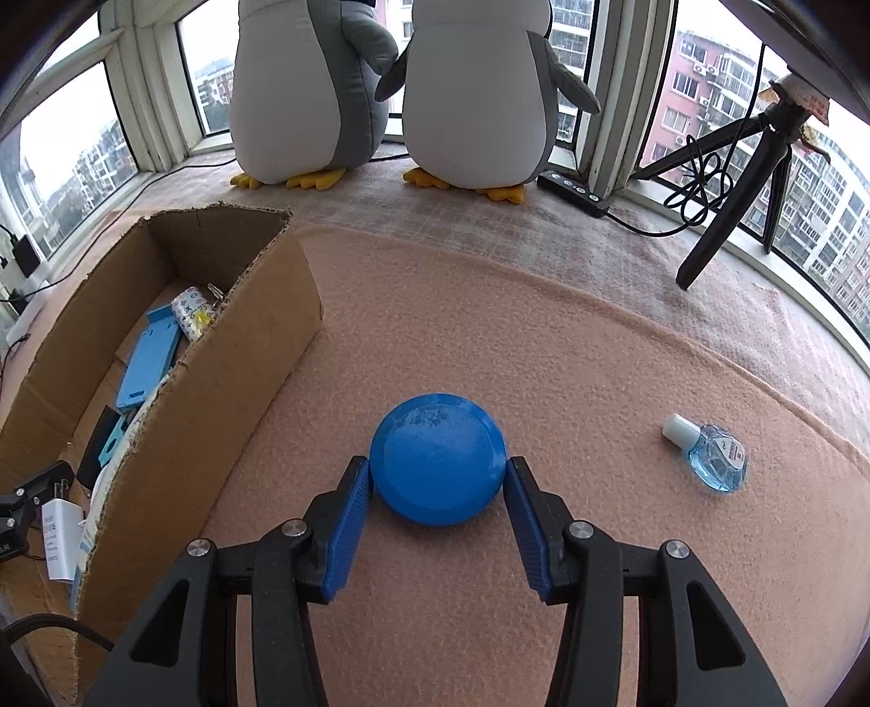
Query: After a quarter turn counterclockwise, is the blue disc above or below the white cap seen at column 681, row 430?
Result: Below.
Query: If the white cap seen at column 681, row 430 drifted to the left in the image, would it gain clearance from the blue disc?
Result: No.
